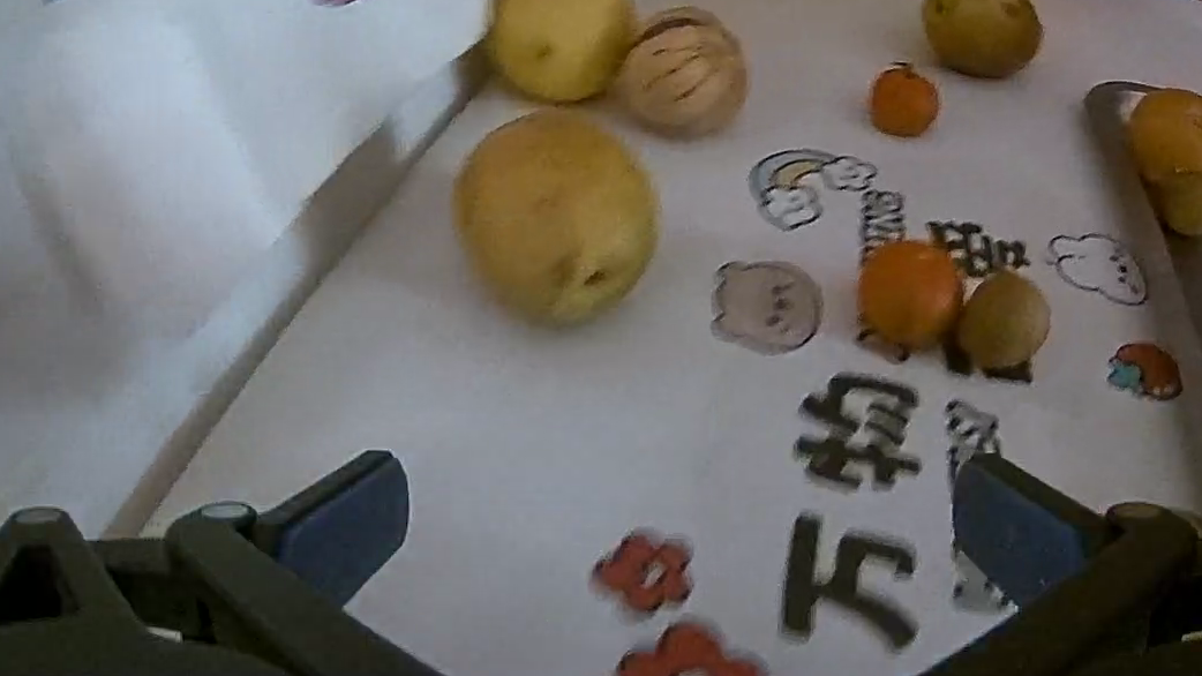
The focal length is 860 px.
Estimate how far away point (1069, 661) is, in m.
0.065
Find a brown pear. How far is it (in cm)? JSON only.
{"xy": [981, 21], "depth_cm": 36.3}
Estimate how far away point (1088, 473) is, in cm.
21.1
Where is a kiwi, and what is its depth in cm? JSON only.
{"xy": [1004, 321], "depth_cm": 23.1}
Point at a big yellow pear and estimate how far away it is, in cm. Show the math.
Position in the image: (556, 217)
Endpoints: (483, 140), (628, 295)
Apparent size = sqrt((628 - 483)**2 + (295 - 140)**2) = 212 px
True size ~ 5.7 cm
Distance from the camera = focal length * true size / apparent size = 860 * 5.7 / 212 = 23.1 cm
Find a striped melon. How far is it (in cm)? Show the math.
Position in the image: (681, 73)
Endpoints: (657, 132), (716, 16)
Apparent size = sqrt((716 - 657)**2 + (132 - 16)**2) = 130 px
True size ~ 4.8 cm
Distance from the camera = focal length * true size / apparent size = 860 * 4.8 / 130 = 31.8 cm
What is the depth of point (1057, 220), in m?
0.306
